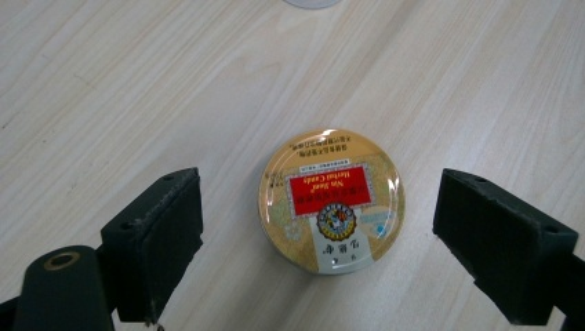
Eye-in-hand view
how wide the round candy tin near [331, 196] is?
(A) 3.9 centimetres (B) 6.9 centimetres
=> B
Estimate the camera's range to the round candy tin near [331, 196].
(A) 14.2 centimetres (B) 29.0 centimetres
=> A
